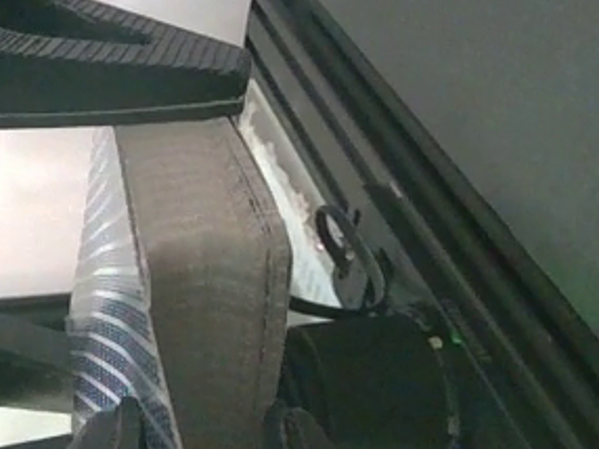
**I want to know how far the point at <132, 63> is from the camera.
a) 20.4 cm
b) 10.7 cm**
b

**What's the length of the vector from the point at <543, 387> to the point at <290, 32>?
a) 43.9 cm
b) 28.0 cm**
b

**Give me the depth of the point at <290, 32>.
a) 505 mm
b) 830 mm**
a

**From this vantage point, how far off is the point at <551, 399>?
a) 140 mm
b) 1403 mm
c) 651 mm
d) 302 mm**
d

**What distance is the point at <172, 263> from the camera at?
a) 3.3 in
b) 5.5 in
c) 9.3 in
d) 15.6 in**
a

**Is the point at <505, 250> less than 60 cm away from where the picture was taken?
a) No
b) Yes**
b

